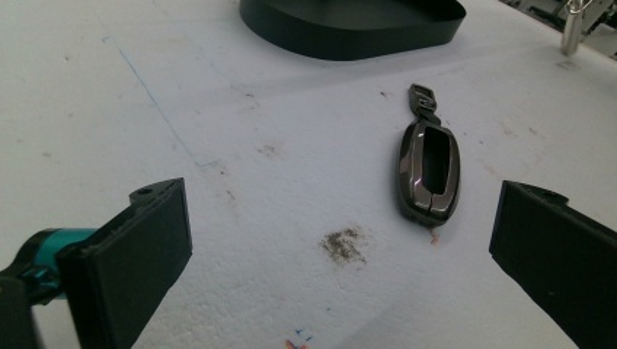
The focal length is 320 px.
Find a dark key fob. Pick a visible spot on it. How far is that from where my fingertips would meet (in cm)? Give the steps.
Where the fingertips would meet: pixel (335, 195), depth ≈ 11.4 cm
Dark key fob: pixel (430, 160), depth ≈ 20.4 cm
Forward = object depth − fingertip depth = 20.4 − 11.4 = 9.0 cm
Right of the fingertips ≈ 6.9 cm
Down from the fingertips ≈ -1.7 cm
Distance = √(forward² + right² + down²) = √(9.0² + 6.9² + (-1.7)²) = 11.5 cm
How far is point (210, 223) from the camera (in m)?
0.155
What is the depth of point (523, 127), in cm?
29.3
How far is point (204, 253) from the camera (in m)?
0.144
